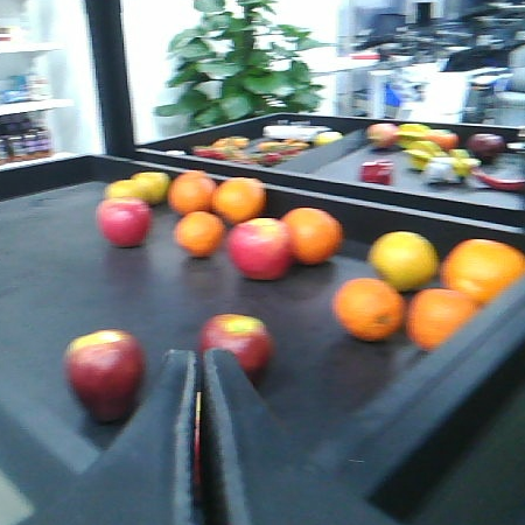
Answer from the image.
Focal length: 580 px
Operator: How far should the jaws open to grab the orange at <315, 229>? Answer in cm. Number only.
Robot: 8.3
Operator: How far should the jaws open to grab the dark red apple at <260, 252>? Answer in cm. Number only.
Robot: 9.3
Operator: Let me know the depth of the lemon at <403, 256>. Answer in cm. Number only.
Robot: 77.9
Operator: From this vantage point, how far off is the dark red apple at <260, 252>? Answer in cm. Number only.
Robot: 83.8
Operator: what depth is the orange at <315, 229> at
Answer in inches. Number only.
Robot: 34.9
